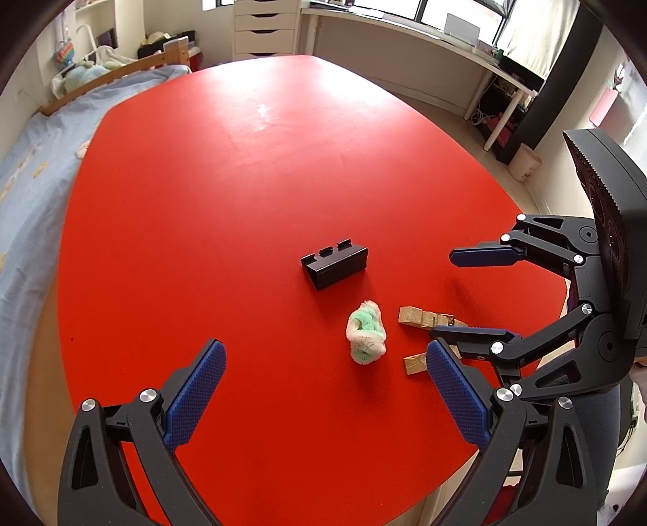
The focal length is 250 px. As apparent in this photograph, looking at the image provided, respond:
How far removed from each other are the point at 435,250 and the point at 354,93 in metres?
0.315

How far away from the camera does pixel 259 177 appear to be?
0.209 m

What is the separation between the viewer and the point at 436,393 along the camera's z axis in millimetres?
143

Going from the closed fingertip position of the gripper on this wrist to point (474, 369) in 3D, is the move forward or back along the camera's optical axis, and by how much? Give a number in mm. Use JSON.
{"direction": "back", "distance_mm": 50}

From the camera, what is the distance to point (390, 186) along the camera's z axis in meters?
0.226

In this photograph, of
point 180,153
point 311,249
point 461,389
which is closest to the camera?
point 461,389

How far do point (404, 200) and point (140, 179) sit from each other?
0.897 ft

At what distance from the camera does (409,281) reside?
0.180m

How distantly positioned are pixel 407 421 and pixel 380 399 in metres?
0.024

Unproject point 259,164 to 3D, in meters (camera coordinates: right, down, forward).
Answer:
(-0.065, -0.106, 0.218)

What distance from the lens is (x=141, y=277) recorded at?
0.493 ft

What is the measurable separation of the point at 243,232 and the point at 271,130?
15.1cm

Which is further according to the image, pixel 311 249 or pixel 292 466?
pixel 311 249

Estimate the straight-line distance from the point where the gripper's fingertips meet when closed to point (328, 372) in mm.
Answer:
28

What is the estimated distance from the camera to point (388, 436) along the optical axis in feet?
0.418

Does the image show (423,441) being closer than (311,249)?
Yes

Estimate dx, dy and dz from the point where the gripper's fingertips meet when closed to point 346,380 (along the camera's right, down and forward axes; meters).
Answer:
(0.012, 0.030, 0.011)

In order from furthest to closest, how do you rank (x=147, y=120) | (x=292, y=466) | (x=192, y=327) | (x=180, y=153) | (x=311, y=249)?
(x=147, y=120)
(x=180, y=153)
(x=311, y=249)
(x=192, y=327)
(x=292, y=466)

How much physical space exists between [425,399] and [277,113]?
0.345 m

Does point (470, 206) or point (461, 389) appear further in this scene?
point (470, 206)

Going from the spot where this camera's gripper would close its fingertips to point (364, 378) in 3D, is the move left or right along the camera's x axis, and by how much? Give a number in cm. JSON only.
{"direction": "right", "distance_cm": 2.4}

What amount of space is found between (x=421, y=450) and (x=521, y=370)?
0.116 metres

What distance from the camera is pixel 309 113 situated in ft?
0.909

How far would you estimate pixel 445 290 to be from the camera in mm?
181

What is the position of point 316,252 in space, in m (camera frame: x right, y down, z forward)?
(-0.007, -0.016, 0.181)

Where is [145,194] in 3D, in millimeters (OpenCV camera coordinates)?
(-176, -78, 186)

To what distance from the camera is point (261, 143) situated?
23.5 cm
